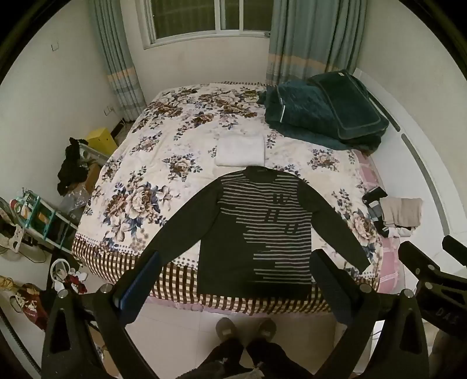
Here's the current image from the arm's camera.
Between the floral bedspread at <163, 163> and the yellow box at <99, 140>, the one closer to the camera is the floral bedspread.
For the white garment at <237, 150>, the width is 0.256 metres.
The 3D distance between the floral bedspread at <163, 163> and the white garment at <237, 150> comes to 0.427 metres.
